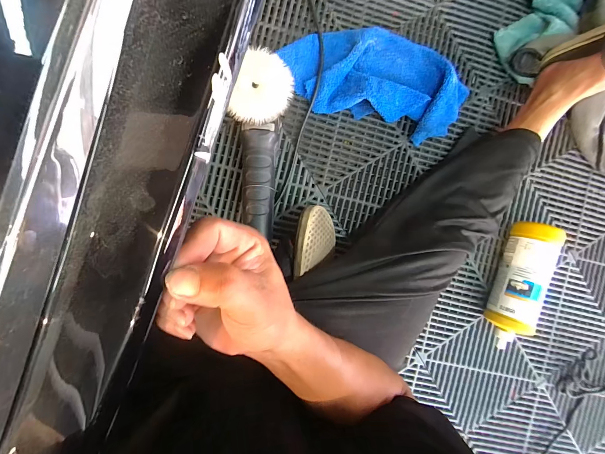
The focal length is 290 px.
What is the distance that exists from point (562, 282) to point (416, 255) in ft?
1.32

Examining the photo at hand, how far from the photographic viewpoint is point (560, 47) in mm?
550

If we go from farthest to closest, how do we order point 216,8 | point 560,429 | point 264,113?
point 560,429, point 264,113, point 216,8

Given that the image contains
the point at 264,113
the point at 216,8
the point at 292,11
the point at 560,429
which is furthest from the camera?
the point at 560,429

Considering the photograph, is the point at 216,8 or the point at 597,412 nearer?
the point at 216,8

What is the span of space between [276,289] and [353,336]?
0.908 feet

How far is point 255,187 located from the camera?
1.642 feet

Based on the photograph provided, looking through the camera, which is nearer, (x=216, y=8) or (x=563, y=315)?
(x=216, y=8)

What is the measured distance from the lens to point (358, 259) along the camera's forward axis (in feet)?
1.60

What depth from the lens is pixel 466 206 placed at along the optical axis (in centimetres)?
50.8

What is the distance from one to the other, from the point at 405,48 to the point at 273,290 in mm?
562

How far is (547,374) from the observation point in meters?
0.61

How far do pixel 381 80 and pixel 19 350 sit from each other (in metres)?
0.59

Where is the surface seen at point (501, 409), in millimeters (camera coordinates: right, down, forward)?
(415, 382, 610)

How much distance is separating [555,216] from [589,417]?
438 millimetres

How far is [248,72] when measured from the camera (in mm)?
416

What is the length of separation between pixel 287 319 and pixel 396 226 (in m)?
0.37

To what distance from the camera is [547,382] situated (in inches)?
24.06

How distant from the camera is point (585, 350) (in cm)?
60.3

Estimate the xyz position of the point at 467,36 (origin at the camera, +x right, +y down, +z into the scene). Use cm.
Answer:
(33.4, -38.6, 59.3)

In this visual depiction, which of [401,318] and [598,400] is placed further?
[598,400]

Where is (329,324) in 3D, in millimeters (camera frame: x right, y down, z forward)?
(40, 146, 436)

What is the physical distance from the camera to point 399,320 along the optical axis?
44.2cm
